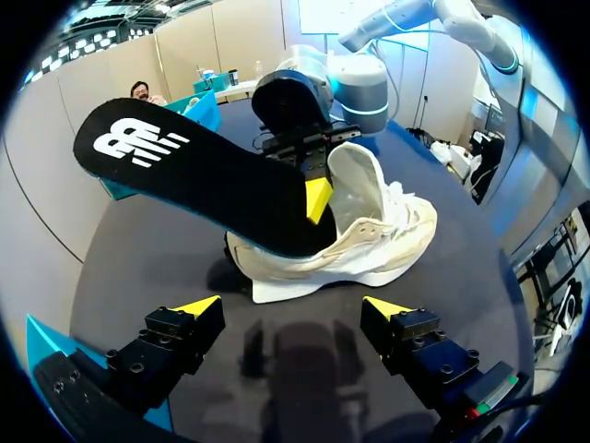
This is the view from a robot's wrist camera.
### Compared with the spot at pixel (x=182, y=97), is the shoe near (x=369, y=240) closer to the camera? True or false?
true

### For the log: distance between the insole near (x=184, y=175) and the shoe near (x=369, y=240), in cm?
It comes to 15.4 cm.

### How far is the insole near (x=184, y=175) from where the picture was taken, in cm?
It's 9.5 cm away.

### Tell me: the spot at pixel (x=138, y=208) or the spot at pixel (x=435, y=111), which is nearer the camera?
The spot at pixel (x=138, y=208).

### camera to the spot at pixel (x=403, y=114) distance pls
In cm, please.
Estimated at 181.1 cm.

### Which is farther out, the spot at pixel (x=459, y=246) or the spot at pixel (x=237, y=92)?
The spot at pixel (x=237, y=92) is deeper.

### how far apart the spot at pixel (x=316, y=377) and the spot at pixel (x=237, y=92)
In cm, please.
Around 188.8 cm.

### What distance separates the spot at pixel (x=182, y=97) from the spot at pixel (x=138, y=208), in cm?
roughly 257.0 cm

